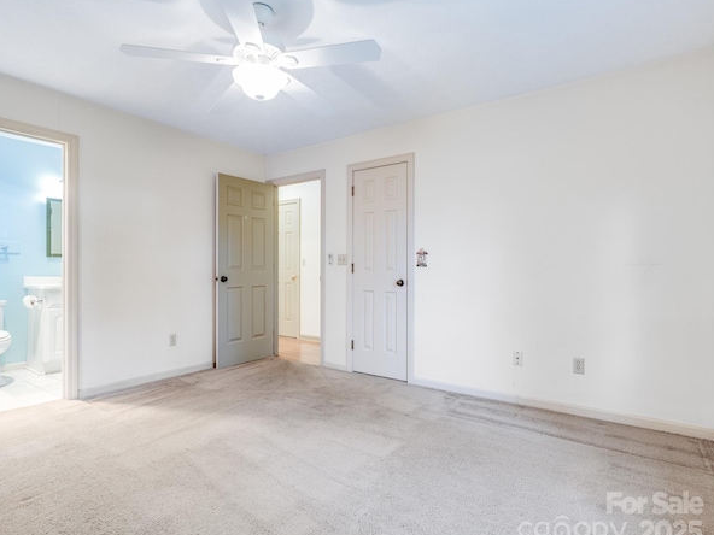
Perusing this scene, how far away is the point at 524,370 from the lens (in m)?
2.97

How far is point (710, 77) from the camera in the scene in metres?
2.42

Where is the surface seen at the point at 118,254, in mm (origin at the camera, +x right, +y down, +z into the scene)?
(-2099, -109, 3185)

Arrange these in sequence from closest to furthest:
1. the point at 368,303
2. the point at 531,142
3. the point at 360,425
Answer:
the point at 360,425 < the point at 531,142 < the point at 368,303

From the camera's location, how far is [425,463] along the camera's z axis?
2.05 m

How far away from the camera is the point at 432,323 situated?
3.40m

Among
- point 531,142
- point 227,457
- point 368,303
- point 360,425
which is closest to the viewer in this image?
point 227,457

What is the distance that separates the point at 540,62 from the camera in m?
2.52

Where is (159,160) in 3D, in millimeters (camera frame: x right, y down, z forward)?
(-1895, -1021, 3501)

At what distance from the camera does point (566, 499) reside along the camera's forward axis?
5.74 ft

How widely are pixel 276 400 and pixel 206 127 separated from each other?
2652mm

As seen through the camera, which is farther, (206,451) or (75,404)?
(75,404)

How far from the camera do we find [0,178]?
3.71 meters

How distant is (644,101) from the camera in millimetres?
2591

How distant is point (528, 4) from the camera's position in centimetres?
195

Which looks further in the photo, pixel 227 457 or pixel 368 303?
pixel 368 303

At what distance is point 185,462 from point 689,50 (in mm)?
3923

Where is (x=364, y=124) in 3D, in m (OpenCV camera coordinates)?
(0.07, -1.37, 3.58)

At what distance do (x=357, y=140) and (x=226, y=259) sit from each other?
1.91m

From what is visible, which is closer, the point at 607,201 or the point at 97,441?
the point at 97,441

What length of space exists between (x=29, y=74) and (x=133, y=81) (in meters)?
0.69

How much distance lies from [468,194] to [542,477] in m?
2.17

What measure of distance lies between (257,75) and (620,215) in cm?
255
